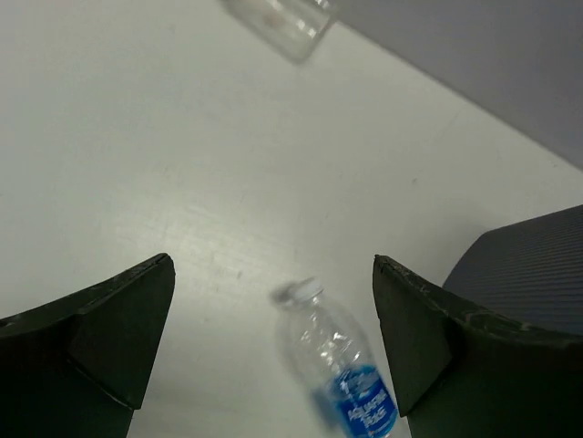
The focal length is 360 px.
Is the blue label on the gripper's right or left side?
right
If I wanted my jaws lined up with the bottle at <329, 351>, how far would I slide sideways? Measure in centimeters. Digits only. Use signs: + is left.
-4.8
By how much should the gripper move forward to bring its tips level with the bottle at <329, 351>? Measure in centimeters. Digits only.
4.0
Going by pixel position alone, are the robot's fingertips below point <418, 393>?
no
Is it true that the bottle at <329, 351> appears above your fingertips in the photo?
no
